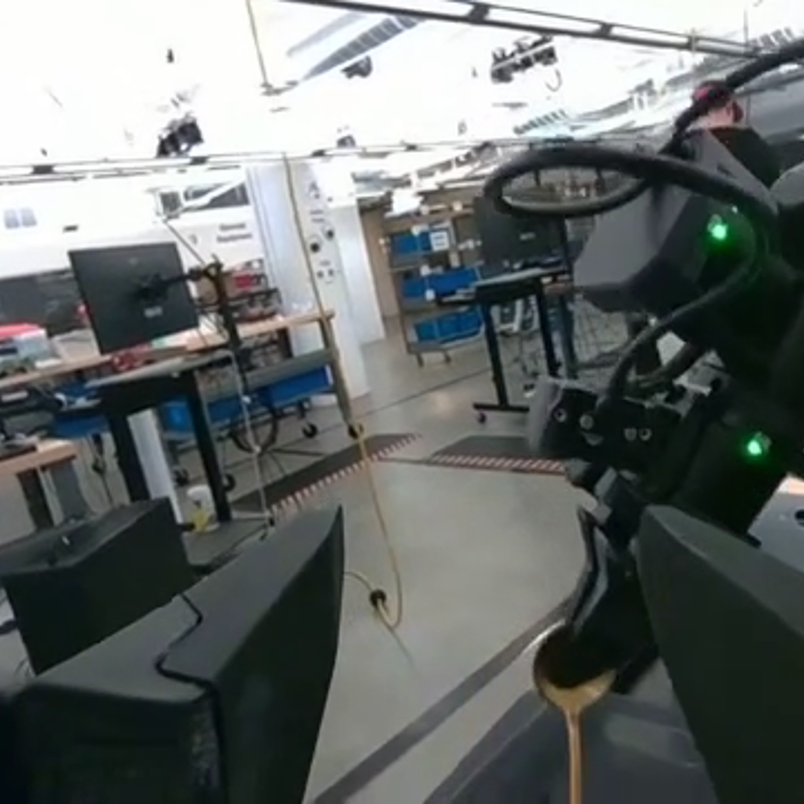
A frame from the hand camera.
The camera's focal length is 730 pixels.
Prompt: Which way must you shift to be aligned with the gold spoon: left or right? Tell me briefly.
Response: My answer: right.

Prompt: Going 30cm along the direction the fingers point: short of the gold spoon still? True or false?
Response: false

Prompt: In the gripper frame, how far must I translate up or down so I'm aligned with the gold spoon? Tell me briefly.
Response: Just 18.1cm down.

